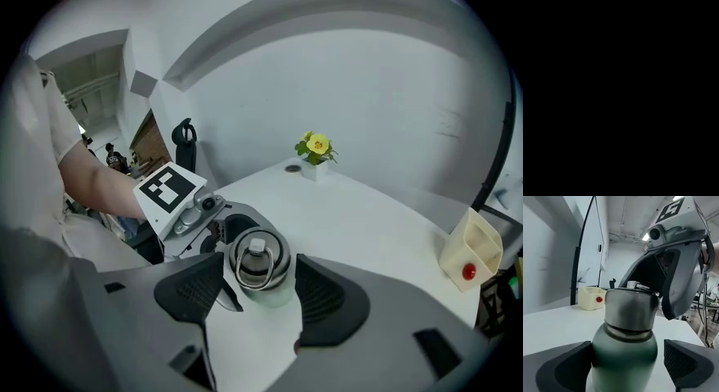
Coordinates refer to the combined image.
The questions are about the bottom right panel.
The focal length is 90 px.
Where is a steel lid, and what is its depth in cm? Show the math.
Pixel: (629, 309)
Edges: (628, 331), (633, 288)
Size in the image = √((633 − 628)² + (331 − 288)²) = 43 px
Real size ≈ 3.2 cm
Depth = focal length × real size / size in the image = 90 × 3.2 / 43 = 6.7 cm
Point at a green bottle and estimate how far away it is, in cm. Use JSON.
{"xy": [623, 372], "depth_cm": 6.1}
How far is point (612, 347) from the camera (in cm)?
6.4
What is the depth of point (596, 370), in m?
0.07
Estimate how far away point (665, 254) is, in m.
0.11
